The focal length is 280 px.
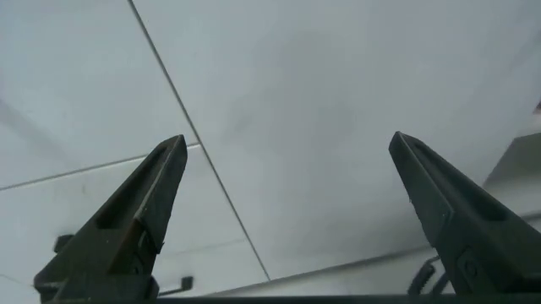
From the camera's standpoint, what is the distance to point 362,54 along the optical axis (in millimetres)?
222

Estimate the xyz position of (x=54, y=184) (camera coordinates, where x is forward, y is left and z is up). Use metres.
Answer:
(0.279, 0.218, -0.030)

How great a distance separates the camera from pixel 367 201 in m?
0.398

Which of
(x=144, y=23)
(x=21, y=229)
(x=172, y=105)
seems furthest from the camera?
(x=21, y=229)

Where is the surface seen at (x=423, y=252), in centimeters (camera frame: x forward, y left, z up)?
(67.0, -37.7, -24.0)

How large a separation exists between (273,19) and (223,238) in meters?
0.312

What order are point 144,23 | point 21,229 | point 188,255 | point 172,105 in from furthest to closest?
point 188,255 → point 21,229 → point 172,105 → point 144,23

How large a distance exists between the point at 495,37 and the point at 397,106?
0.304 ft

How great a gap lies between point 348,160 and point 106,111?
24.6 centimetres

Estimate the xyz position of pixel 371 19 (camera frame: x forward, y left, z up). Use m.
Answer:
(0.202, -0.075, 0.099)

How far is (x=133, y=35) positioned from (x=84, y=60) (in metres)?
0.041

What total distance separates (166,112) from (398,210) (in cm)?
38.3

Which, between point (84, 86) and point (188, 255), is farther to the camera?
point (188, 255)

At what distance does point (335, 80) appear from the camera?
23.6 cm

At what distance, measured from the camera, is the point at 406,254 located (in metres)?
0.674

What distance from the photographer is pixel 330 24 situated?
0.200m

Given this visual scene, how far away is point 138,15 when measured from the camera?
0.580ft

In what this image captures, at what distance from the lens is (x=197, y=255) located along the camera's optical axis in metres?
0.434

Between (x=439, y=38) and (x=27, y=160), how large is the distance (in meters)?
0.374

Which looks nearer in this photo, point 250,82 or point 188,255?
point 250,82

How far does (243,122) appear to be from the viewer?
9.92 inches

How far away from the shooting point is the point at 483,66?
0.252 m

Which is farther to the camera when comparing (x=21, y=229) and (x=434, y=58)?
(x=21, y=229)
